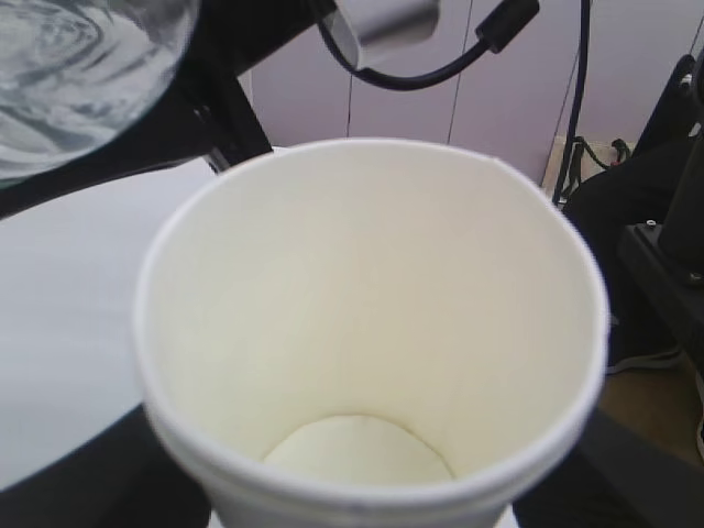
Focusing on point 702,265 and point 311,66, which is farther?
point 311,66

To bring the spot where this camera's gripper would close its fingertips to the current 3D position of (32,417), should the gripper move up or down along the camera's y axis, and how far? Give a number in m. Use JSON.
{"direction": "down", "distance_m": 0.048}

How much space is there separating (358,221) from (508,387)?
45 mm

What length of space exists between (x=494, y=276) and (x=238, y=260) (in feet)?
0.17

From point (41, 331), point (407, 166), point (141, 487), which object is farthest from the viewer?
point (41, 331)

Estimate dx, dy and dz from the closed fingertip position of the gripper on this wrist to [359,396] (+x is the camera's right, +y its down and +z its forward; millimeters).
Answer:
(-1, 6, 28)

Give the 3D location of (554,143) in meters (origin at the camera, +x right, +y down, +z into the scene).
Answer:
(0.694, -0.351, 1.863)

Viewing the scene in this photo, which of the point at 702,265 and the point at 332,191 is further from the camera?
the point at 702,265

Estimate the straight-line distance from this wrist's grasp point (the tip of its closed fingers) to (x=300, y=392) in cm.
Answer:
2.5

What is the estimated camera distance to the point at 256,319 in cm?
11.6

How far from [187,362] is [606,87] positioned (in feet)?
6.43

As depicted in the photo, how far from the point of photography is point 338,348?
13.8 cm

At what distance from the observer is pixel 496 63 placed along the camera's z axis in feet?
5.70

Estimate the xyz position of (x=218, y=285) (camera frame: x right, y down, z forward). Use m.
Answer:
(-0.025, 0.007, 0.100)

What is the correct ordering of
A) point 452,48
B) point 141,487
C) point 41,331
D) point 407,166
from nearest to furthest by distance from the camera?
1. point 141,487
2. point 407,166
3. point 41,331
4. point 452,48

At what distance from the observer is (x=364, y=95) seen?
6.068ft

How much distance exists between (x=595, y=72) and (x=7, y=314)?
1.83 metres

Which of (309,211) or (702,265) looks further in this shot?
(702,265)

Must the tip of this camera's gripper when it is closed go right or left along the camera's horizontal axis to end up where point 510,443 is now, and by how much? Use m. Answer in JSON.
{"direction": "right", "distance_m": 0.026}

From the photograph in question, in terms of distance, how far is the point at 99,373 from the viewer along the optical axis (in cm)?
29.2

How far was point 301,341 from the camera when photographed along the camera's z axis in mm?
130

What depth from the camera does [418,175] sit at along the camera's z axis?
10.9 cm

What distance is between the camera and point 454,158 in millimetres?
104

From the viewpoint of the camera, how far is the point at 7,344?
1.006ft

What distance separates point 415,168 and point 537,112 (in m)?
1.86

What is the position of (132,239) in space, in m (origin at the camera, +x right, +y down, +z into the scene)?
(-0.163, -0.005, 0.405)

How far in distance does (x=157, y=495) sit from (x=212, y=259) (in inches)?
1.52
